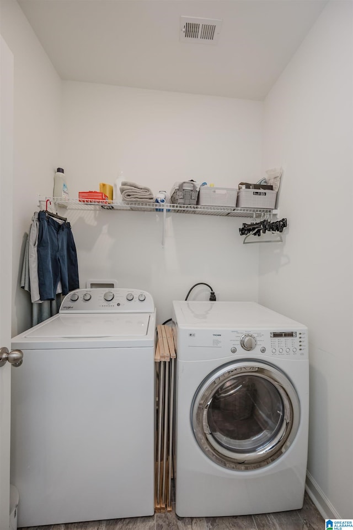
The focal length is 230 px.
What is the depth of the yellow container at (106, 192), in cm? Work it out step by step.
Opposite edges: (108, 183), (108, 200)
Real size ≈ 12.1 cm
Size in the image = 200 − 183 = 17 px
Distance = focal length × real size / size in the image = 230 × 12.1 / 17 = 163.7 cm
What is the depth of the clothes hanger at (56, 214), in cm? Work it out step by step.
Opposite edges: (45, 200), (65, 222)
Real size ≈ 19.7 cm
Size in the image = √((65 − 45)² + (222 − 200)²) = 30 px
Distance = focal length × real size / size in the image = 230 × 19.7 / 30 = 151.0 cm
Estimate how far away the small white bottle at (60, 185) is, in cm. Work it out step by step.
Opposite edges: (60, 167), (59, 200)
Real size ≈ 24.5 cm
Size in the image = √((60 − 59)² + (200 − 167)²) = 33 px
Distance = focal length × real size / size in the image = 230 × 24.5 / 33 = 170.8 cm
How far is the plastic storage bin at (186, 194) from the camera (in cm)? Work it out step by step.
Opposite edges: (171, 193), (198, 193)
Real size ≈ 19.3 cm
Size in the image = 198 − 171 = 27 px
Distance = focal length × real size / size in the image = 230 × 19.3 / 27 = 164.4 cm
